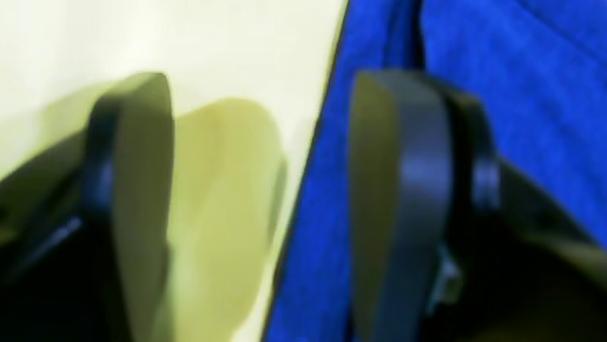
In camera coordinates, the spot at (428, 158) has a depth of 8.7cm.
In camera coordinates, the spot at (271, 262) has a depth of 15.0cm.
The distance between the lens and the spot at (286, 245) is 15.3cm.
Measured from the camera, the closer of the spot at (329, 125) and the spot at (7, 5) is the spot at (7, 5).
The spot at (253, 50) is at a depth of 15.3cm.
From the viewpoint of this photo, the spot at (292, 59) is 16.0cm away.
